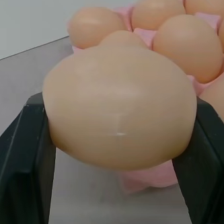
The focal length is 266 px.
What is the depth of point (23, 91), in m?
0.192
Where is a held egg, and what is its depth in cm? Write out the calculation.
Location: (120, 106)
Edge pixels: (45, 108), (196, 108)
Apparent size = 196 − 45 = 151 px
Physical size ≈ 4.2 cm
Distance from the camera = focal length × physical size / apparent size = 266 × 4.2 / 151 = 7.4 cm
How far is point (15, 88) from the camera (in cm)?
19.5
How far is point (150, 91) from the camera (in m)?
0.071
